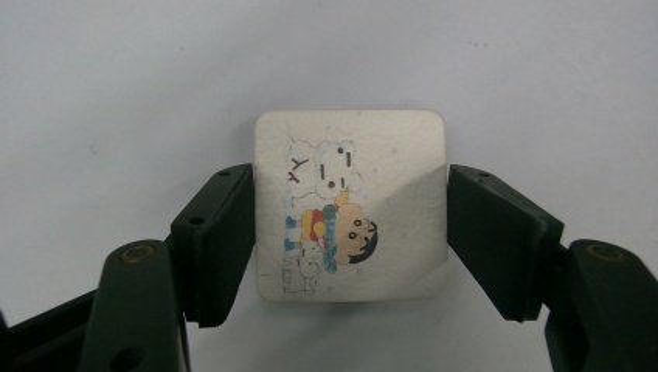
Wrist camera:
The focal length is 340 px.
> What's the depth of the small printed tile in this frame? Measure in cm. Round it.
9
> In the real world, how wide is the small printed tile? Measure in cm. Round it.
5
